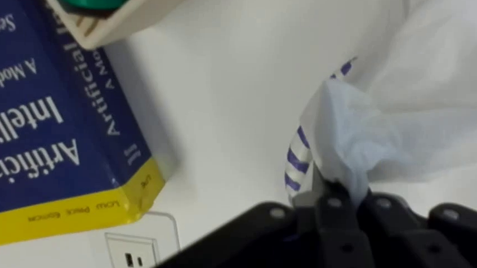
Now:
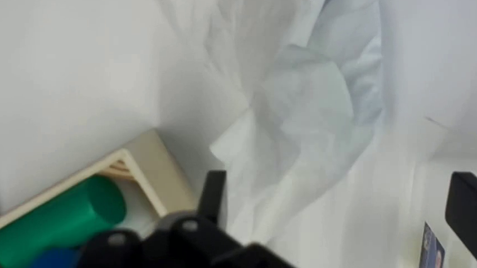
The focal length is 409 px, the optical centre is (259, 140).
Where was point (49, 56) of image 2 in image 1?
out of view
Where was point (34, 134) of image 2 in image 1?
out of view
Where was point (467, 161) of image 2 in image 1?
out of view
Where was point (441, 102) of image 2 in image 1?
out of view
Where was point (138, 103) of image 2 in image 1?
out of view
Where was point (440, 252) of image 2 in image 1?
out of view
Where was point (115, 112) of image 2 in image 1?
out of view
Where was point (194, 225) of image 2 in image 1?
on the gripper
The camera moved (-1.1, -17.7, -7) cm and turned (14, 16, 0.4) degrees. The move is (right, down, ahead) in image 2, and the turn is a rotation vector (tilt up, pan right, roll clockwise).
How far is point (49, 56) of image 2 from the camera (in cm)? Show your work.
Match in image 1: out of view, so can't triangulate
Estimated depth ≈ 25.2 cm
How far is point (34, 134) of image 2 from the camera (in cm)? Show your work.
Match in image 1: out of view, so can't triangulate
Estimated depth ≈ 26.1 cm
